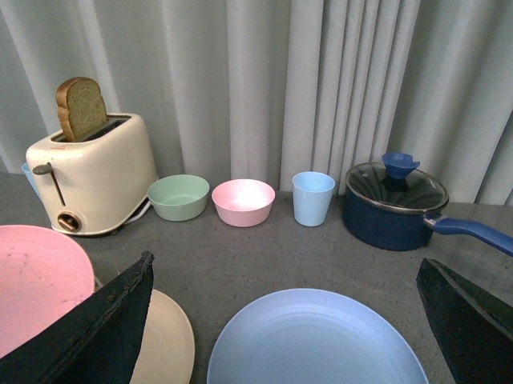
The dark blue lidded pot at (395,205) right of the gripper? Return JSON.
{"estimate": true}
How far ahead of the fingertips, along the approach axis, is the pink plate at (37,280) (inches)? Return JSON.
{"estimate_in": 6.5}
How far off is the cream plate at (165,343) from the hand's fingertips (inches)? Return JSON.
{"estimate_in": 12.8}
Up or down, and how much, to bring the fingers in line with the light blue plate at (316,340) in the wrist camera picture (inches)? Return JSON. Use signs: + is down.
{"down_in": 10.8}
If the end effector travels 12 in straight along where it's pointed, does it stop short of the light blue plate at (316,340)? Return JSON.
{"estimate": false}
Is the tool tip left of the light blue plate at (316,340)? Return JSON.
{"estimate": true}
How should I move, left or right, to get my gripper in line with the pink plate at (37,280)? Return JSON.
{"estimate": "left"}
